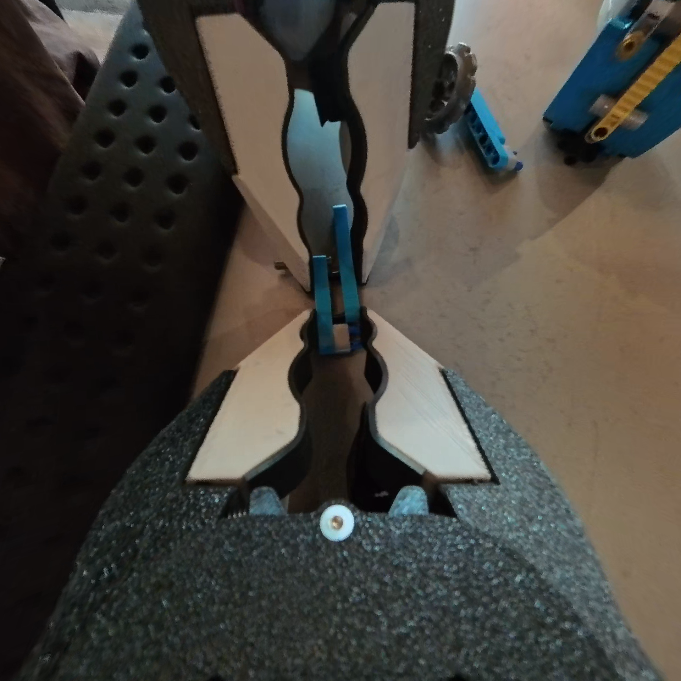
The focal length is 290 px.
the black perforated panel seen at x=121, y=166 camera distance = 6 in
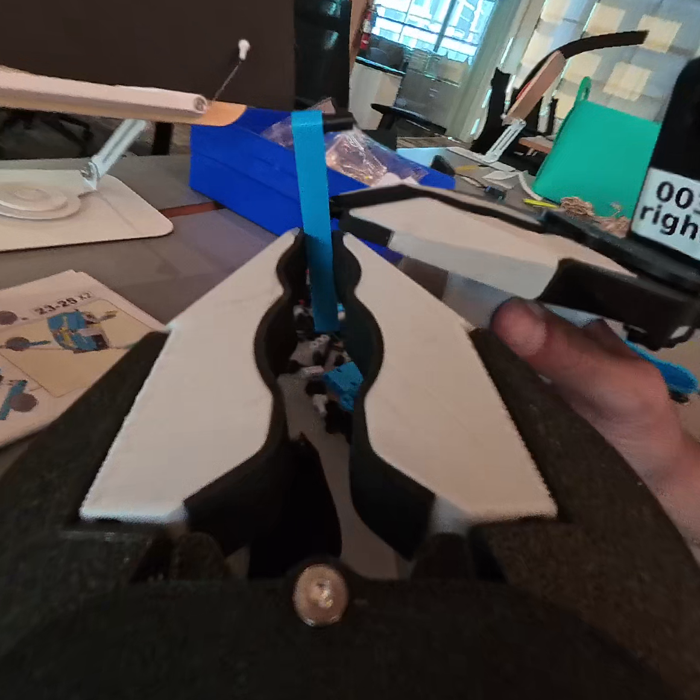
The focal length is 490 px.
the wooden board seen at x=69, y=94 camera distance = 12 in
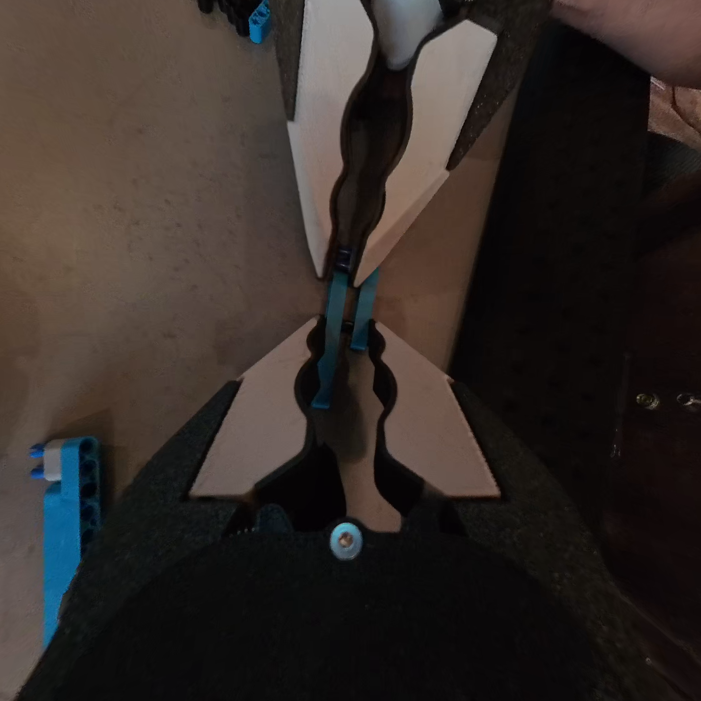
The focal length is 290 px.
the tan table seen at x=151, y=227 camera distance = 6 in
